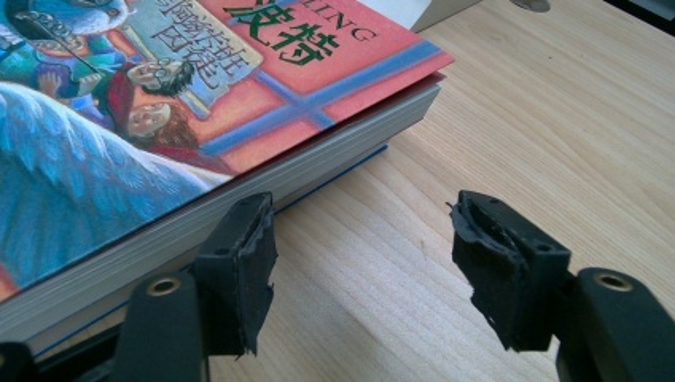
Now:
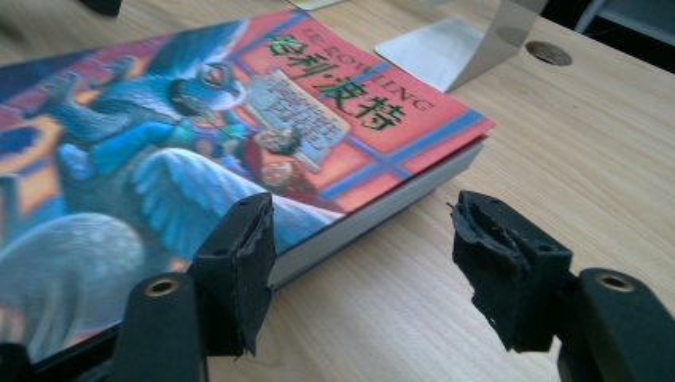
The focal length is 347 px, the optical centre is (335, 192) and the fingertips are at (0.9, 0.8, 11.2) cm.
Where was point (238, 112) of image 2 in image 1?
[112, 38]
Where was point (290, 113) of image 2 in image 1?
[185, 41]
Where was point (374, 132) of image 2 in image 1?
[294, 67]
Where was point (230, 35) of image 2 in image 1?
out of view
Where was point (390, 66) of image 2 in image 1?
out of view
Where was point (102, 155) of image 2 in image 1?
out of view
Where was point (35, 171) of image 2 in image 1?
out of view
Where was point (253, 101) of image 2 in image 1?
[138, 24]
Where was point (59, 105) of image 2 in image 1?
out of view
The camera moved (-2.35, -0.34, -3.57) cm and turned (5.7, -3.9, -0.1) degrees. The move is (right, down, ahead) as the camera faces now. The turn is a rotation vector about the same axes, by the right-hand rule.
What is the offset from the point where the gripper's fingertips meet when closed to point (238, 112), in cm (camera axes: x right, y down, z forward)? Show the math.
Match in image 1: (112, 38)
Lens distortion: small
Without the rotation = (112, 38) rotated by (-5.7, 3.9, 0.1) degrees = (152, 82)
Parallax in x = 152 - 238 = -86 px
Pixels from centre = 152 - 335 = -183 px
Depth = (focal length * move right - pixels from centre * move ahead) / parallax = (347 * (-2.35) - (-183) * (-3.57)) / (-86) = (-815.45 - 653.31) / (-86) = -1468.76 / (-86) = 17.1 cm
Right of the camera = (x - centre x) * depth / focal length = (238 - 335) * 17.1 / 347 = -4.8 cm
Down from the camera = (y - centre y) * depth / focal length = (112 - 192) * 17.1 / 347 = -3.9 cm
Offset = (right, down, depth) - fingertips = (-4.8, -3.9, 17.1) - (0.9, 0.8, 11.2) = (-5.7, -4.7, 5.9) cm
Between the fingers? no
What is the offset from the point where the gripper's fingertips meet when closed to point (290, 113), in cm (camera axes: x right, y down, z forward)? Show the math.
Match in image 1: (185, 41)
Lens distortion: small
Without the rotation = (185, 41) rotated by (-5.7, 3.9, 0.1) degrees = (217, 84)
Parallax in x = 217 - 290 = -73 px
Pixels from centre = 217 - 335 = -118 px
Depth = (focal length * move right - pixels from centre * move ahead) / parallax = (347 * (-2.35) - (-118) * (-3.57)) / (-73) = (-815.45 - 421.26) / (-73) = -1236.71 / (-73) = 16.9 cm
Right of the camera = (x - centre x) * depth / focal length = (290 - 335) * 16.9 / 347 = -2.2 cm
Down from the camera = (y - centre y) * depth / focal length = (113 - 192) * 16.9 / 347 = -3.8 cm
Offset = (right, down, depth) - fingertips = (-2.2, -3.8, 16.9) - (0.9, 0.8, 11.2) = (-3.1, -4.6, 5.7) cm
Between the fingers? no
